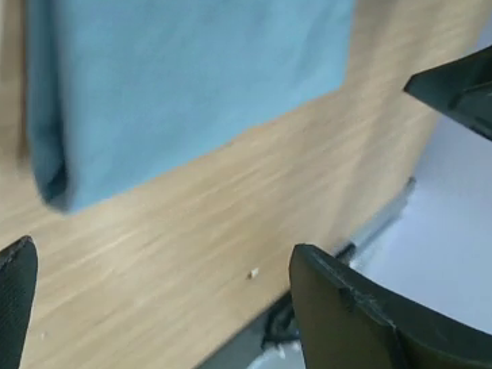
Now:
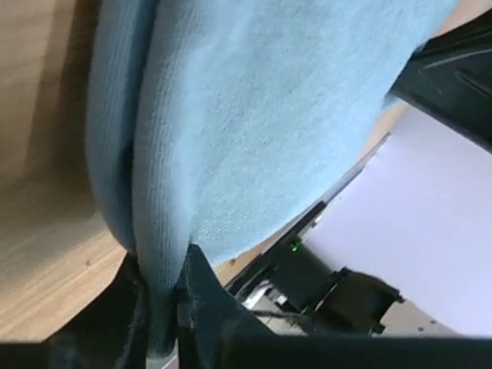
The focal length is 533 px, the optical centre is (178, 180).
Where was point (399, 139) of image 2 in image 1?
[430, 185]
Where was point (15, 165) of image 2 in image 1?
[17, 77]
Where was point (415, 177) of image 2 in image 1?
[451, 216]
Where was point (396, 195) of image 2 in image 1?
[436, 237]
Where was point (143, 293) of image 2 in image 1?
on the gripper
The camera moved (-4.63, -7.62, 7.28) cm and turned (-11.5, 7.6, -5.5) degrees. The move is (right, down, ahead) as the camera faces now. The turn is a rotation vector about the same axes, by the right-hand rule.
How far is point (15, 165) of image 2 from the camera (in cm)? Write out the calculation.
Same point in image 1: (17, 77)
Lens distortion: small
Corrected for the turn = (17, 77) rotated by (11.5, -7.6, 5.5) degrees = (-60, -70)
Disparity in y = -70 - 165 = -235 px
Pixels from centre = -70 - 180 = -250 px
Depth = (focal length × move down - pixels from centre × move ahead) / disparity = (533 × (-7.62) - (-250) × 7.28) / (-235) = (-4061.46 - (-1820)) / (-235) = -2241.46 / (-235) = 9.5 cm
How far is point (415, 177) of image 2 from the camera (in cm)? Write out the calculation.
Same point in image 1: (451, 216)
Lens distortion: small
Corrected for the turn = (451, 216) rotated by (11.5, -7.6, 5.5) degrees = (368, 131)
Disparity in x = 368 - 415 = -47 px
Pixels from centre = 368 - 178 = 190 px
Depth = (focal length × move right - pixels from centre × move ahead) / disparity = (533 × (-4.63) - 190 × 7.28) / (-47) = (-2467.79 - 1383.2) / (-47) = -3850.99 / (-47) = 81.9 cm
